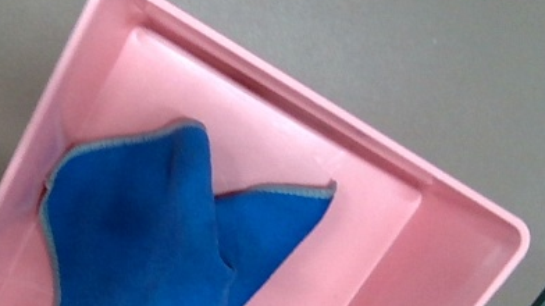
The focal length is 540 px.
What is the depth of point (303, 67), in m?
0.338
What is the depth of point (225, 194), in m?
0.358
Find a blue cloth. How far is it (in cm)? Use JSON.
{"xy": [157, 259], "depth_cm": 32.2}
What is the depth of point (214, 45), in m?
0.253
